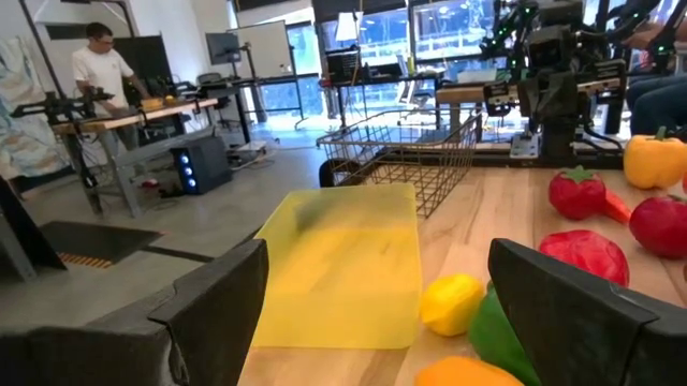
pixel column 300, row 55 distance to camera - 455.1cm
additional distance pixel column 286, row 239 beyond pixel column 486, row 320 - 23.9cm
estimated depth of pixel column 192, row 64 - 493.9cm
